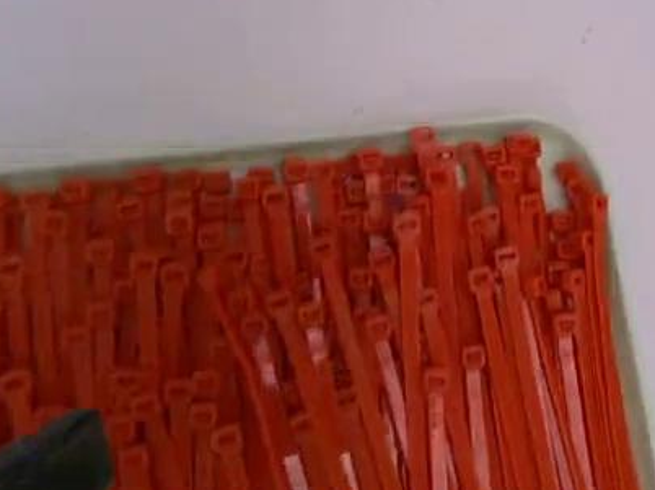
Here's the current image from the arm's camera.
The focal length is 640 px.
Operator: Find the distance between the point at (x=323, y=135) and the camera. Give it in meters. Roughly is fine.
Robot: 0.24 metres or so.
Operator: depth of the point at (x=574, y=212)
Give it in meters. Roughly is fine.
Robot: Somewhere near 0.25 metres.
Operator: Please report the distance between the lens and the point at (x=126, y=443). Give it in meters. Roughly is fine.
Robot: Estimated at 0.23 metres.
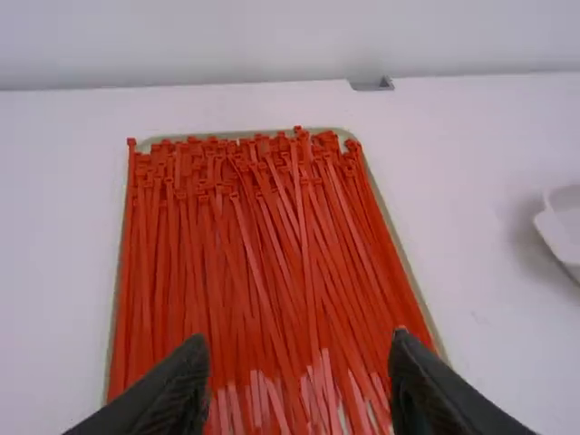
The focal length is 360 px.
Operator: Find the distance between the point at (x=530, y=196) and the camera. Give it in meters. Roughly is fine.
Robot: 0.42 metres or so.
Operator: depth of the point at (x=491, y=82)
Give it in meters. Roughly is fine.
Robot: Somewhere near 0.56 metres.
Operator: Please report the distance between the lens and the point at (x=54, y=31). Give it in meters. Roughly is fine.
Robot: Estimated at 0.42 metres.
